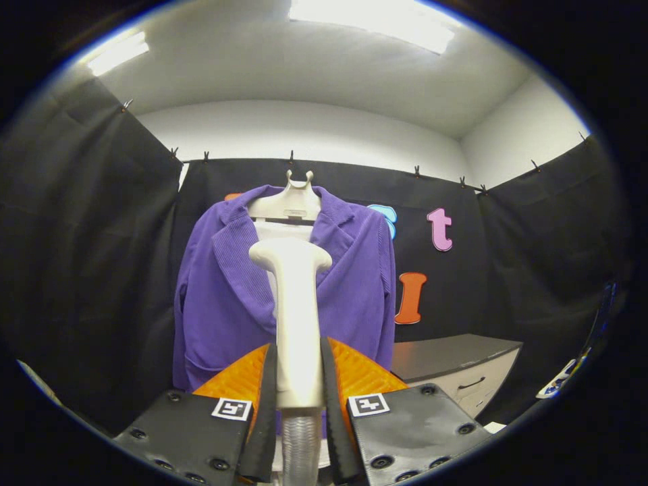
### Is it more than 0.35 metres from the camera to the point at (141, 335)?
yes

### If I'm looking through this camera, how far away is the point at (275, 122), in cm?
182.3 centimetres

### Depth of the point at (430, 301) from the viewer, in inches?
42.1 inches

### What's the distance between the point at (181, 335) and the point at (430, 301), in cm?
114.8 centimetres

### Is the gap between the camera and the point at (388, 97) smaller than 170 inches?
yes

